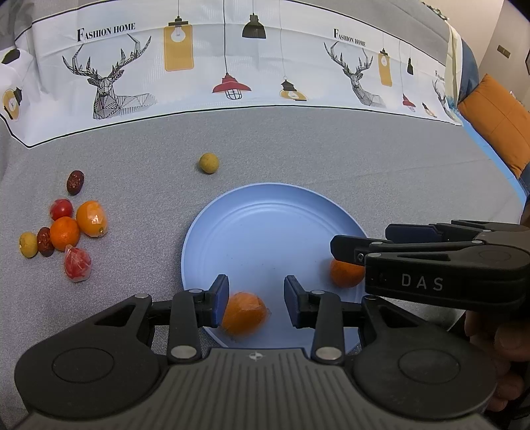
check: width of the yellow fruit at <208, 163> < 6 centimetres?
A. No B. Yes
B. Yes
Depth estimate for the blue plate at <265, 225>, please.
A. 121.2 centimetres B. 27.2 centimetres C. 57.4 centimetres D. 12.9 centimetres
B. 27.2 centimetres
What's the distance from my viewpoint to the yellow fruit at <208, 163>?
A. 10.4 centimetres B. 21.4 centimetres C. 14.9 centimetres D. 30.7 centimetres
D. 30.7 centimetres
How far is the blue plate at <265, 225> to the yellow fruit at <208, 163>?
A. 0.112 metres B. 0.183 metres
A. 0.112 metres
